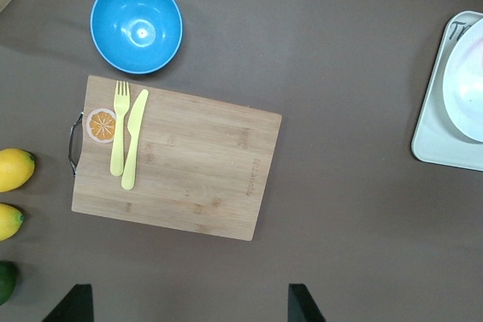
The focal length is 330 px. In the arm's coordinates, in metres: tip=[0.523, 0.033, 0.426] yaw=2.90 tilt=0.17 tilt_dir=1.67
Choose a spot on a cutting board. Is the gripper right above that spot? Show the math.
Cutting board: at (206, 149)
Going straight down, the gripper lands at: (192, 142)
Offset right in the picture ≈ 0.024 m
Offset up in the picture ≈ -0.014 m
Picture right, in the arm's axes = (cos(yaw), sin(yaw)) = (cos(2.90), sin(2.90)) = (-0.971, 0.239)
Picture up, in the arm's axes = (-sin(yaw), cos(yaw)) = (-0.239, -0.971)
Move = offset right × picture right + offset up × picture up = 0.024 × (-0.971, 0.239) + (-0.014) × (-0.239, -0.971) = (-0.020, 0.019) m
New position = tip + move = (0.523, 0.033) + (-0.020, 0.019) = (0.503, 0.052) m
Distance to move = √((-0.020)² + 0.019²) = 0.028 m
Lined up (within 0.02 m)? 0.028 ≥ 0.02, so no
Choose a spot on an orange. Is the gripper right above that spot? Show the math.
Orange: at (102, 119)
Going straight down, the gripper lands at: (192, 142)
Offset right in the picture ≈ -0.149 m
Offset up in the picture ≈ 0.045 m
Picture right, in the arm's axes = (cos(yaw), sin(yaw)) = (cos(2.90), sin(2.90)) = (-0.971, 0.239)
Picture up, in the arm's axes = (-sin(yaw), cos(yaw)) = (-0.239, -0.971)
Move = offset right × picture right + offset up × picture up = -0.149 × (-0.971, 0.239) + 0.045 × (-0.239, -0.971) = (0.134, -0.079) m
New position = tip + move = (0.523, 0.033) + (0.134, -0.079) = (0.657, -0.046) m
Distance to move = √(0.134² + (-0.079)²) = 0.156 m
Lined up (within 0.02 m)? 0.156 ≥ 0.02, so no
